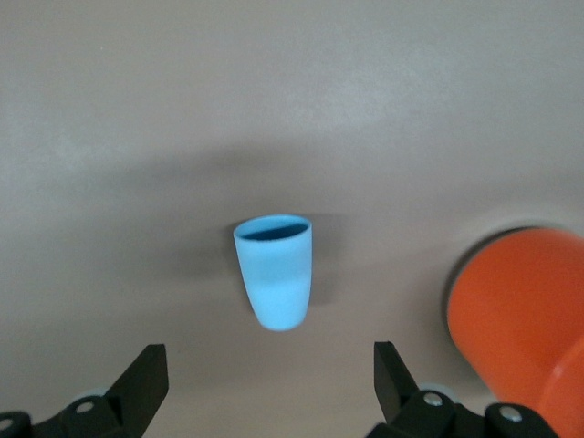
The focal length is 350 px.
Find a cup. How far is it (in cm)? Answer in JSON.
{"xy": [272, 244], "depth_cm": 32.7}
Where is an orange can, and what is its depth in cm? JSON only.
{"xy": [516, 305], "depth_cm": 30.2}
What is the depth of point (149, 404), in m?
0.130
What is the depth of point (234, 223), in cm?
37.9
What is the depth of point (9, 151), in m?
0.360
